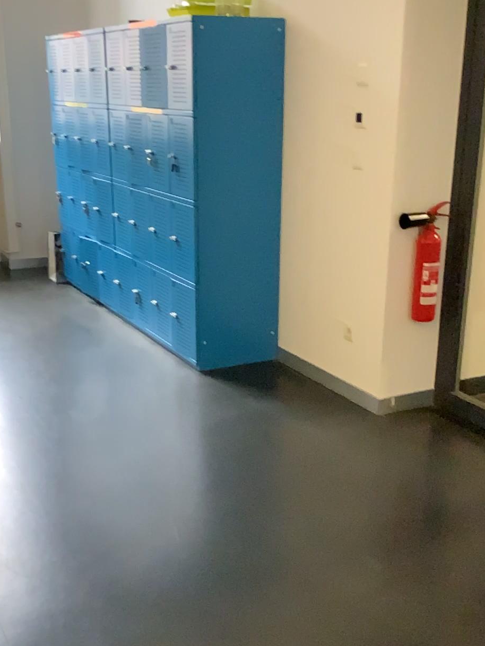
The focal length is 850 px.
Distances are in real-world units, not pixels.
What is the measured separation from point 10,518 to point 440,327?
7.01ft

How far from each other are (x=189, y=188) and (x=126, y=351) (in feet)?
3.48

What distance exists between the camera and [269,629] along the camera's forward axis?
2.33 m

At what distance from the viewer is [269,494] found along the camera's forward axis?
3107mm

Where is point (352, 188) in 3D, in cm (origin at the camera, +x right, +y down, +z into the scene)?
(49, -60, 385)

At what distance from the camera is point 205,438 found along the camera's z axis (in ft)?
11.8

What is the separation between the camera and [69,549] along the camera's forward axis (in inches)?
107

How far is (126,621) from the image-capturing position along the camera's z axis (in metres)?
2.36

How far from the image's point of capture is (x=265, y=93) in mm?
4303

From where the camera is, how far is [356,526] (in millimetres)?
2890

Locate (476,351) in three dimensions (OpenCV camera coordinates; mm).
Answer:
(1151, 141, 4194)

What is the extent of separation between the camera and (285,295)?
4.53 m

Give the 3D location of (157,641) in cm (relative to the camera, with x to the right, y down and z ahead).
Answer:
(-23, 87, 227)

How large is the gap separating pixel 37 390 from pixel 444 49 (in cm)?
242

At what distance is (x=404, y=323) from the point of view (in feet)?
12.8

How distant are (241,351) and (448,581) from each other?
87.8 inches

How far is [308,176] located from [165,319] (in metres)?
1.14
